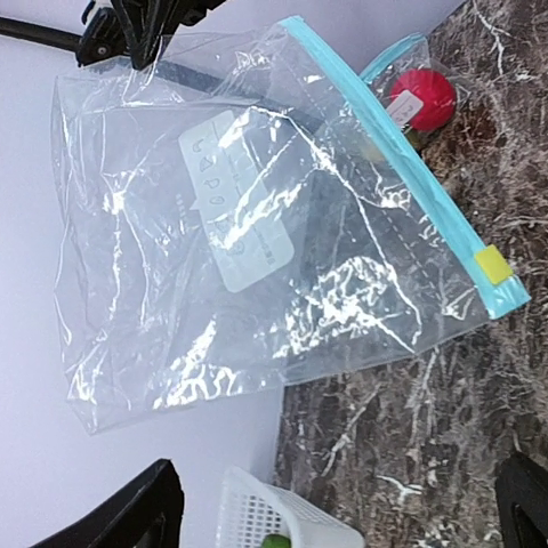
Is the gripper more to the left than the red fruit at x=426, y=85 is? Yes.
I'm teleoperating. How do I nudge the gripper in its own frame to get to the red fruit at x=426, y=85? 9.9 cm to the right, 12.1 cm up and 37.5 cm forward.
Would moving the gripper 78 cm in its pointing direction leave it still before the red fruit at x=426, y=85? No.
